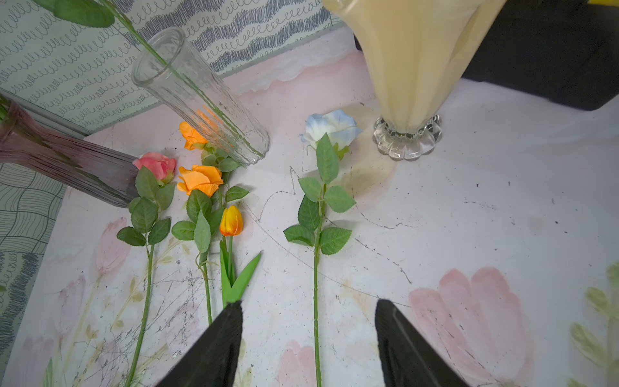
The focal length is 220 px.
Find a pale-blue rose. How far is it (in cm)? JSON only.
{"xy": [331, 127], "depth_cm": 29.2}
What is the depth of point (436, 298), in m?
0.247
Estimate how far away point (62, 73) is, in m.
0.513
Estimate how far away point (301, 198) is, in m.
0.346
